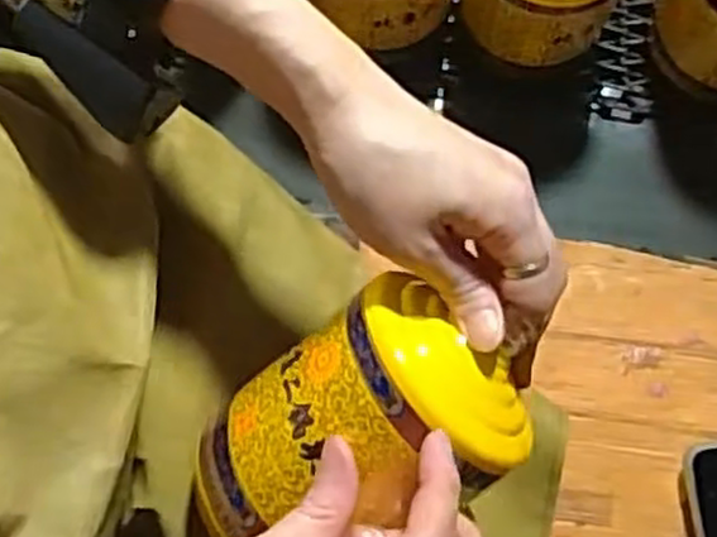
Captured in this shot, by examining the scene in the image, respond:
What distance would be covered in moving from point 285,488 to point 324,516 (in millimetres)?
36

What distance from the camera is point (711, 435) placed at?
0.582 metres

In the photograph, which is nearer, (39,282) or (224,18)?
(224,18)

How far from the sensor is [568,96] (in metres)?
0.628

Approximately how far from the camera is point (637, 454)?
58.2cm

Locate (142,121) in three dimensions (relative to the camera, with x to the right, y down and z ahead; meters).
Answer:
(-0.088, -0.060, 0.373)

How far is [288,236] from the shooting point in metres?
0.504

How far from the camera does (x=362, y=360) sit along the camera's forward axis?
36.9 centimetres

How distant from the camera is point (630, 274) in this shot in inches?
23.60

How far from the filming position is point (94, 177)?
0.436 meters

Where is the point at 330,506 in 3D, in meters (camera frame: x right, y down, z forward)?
(-0.010, 0.088, 0.352)

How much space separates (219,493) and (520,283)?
0.154 metres

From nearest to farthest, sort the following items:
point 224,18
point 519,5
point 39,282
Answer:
point 224,18 < point 39,282 < point 519,5

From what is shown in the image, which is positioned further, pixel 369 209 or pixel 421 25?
pixel 421 25

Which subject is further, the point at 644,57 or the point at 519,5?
the point at 644,57

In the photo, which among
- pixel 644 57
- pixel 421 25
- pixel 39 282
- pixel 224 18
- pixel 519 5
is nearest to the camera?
pixel 224 18

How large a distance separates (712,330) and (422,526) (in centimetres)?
34.3

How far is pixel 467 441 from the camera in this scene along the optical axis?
0.368 metres

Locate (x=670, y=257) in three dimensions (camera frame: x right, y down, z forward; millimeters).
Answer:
(207, -8, 603)

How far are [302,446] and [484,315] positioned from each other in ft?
0.297

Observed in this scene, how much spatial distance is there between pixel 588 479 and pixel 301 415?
0.267 m

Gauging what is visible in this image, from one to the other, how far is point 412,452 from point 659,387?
286mm

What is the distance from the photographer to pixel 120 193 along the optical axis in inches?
17.12
